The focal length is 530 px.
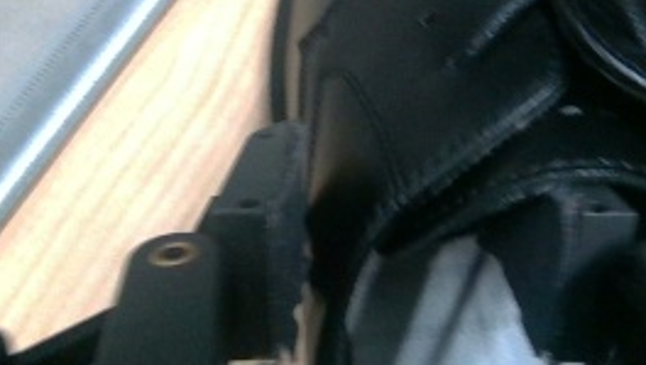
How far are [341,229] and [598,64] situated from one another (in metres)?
0.048

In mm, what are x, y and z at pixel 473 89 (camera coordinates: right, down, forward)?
(24, -15, 82)

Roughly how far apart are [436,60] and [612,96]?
0.028m

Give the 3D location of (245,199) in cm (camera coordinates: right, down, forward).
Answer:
(-1.2, 0.3, 8.2)

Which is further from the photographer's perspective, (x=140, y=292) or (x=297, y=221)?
(x=297, y=221)

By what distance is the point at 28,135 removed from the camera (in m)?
0.193

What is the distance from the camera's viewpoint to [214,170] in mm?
191

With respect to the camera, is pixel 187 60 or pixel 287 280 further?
pixel 187 60

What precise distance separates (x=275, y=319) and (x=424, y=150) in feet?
0.113

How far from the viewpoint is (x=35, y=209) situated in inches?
7.50

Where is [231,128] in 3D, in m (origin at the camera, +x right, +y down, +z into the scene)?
(-0.033, -0.020, 0.195)

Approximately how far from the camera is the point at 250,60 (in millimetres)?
204

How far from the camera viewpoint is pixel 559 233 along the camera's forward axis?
7.4 centimetres

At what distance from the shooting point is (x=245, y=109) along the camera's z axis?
0.197 metres

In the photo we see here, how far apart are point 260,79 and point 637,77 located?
5.72 inches

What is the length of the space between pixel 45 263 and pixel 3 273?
14mm

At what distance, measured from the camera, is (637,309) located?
65mm

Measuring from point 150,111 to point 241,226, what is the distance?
13.5 centimetres

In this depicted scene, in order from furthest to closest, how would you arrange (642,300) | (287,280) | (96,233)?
(96,233), (287,280), (642,300)

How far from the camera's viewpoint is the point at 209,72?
0.204 metres

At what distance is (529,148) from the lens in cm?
7.6

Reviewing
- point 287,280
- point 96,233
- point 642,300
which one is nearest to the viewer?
point 642,300
